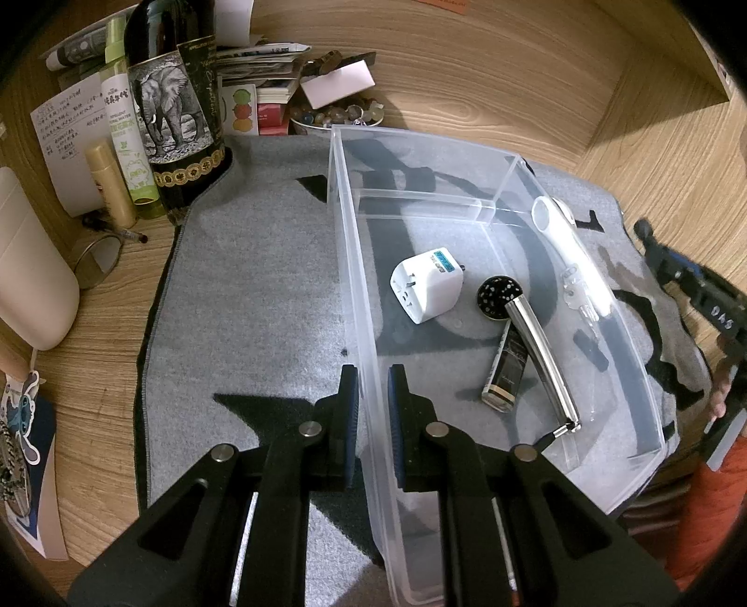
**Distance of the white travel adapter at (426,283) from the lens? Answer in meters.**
Roughly 0.156 meters from the viewpoint.

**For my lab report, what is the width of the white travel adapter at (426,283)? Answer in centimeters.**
It's about 4.2 centimeters across.

